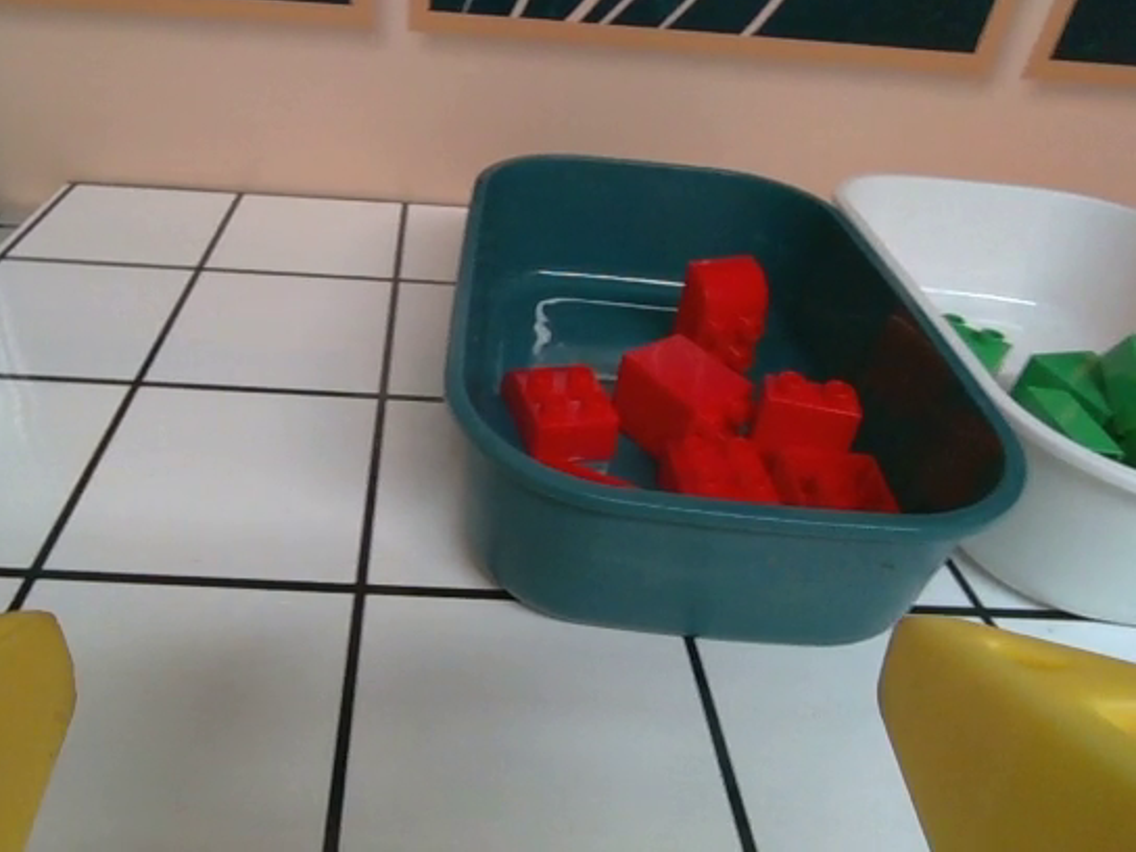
**Identify the direction, left or right, in which the green studded brick at (1055, 408) must move to be horizontally centred in the picture.**
left

**Getting the teal tub at (581, 245) to the green studded brick at (1055, 408) means moving it which way on screen, right or left?**
right

**Is the teal tub at (581, 245) narrow enough to fit between fingers that open to 100 millimetres?**
no

**The teal tub at (581, 245) won't move. To reach it, does the green studded brick at (1055, 408) go up or down in the image?**
up

